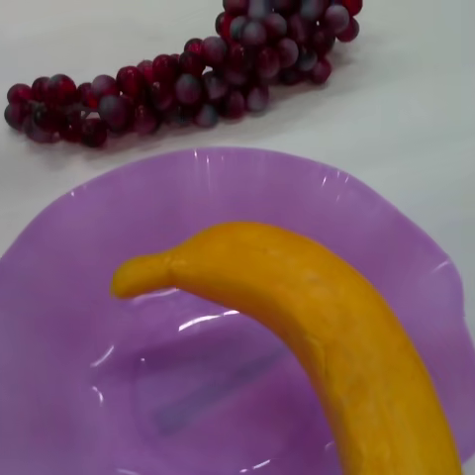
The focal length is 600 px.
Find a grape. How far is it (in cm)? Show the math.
Pixel: (188, 89)
Edges: (188, 73), (188, 104)
Size in the image = 104 - 73 = 31 px
True size ≈ 2.0 cm
Depth = focal length * true size / size in the image = 600 * 2.0 / 31 = 38.7 cm
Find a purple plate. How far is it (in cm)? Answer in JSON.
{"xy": [83, 383], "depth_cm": 28.2}
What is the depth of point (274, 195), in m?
0.316
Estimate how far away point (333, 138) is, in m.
0.416
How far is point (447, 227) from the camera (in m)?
0.365
